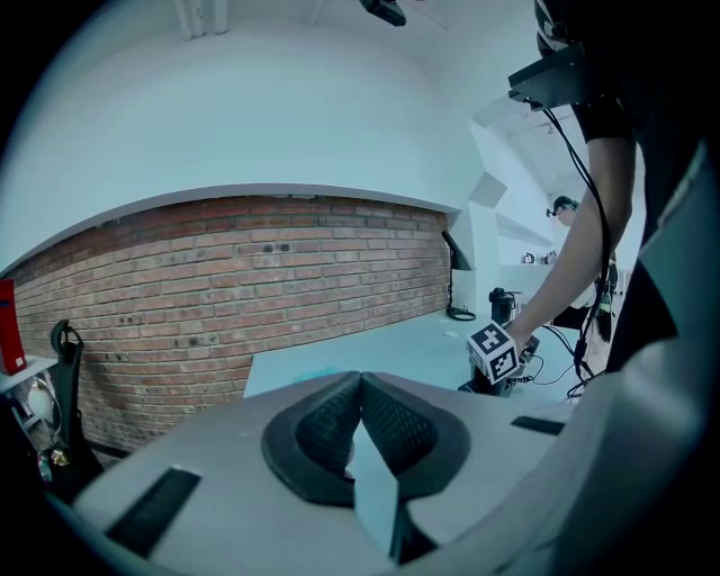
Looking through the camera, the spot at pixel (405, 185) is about seventy-five centimetres away.
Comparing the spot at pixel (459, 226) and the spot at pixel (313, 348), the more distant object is the spot at pixel (459, 226).
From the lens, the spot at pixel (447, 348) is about fifty-nine centimetres away.
